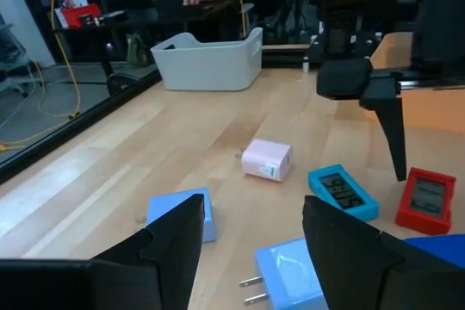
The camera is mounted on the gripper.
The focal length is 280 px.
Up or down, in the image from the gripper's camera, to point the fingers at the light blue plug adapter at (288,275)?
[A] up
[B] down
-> B
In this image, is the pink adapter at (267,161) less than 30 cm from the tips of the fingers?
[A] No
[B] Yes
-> B
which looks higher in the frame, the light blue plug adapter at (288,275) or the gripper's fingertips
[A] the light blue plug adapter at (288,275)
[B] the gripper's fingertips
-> B
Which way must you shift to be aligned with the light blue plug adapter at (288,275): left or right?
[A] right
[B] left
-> A
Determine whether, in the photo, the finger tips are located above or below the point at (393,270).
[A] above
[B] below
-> A
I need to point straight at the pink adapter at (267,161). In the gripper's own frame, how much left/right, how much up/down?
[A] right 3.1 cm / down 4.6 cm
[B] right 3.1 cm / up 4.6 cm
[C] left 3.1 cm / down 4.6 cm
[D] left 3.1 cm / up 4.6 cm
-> A
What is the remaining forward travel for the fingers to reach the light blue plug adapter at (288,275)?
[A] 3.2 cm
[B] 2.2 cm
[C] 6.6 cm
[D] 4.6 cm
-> D
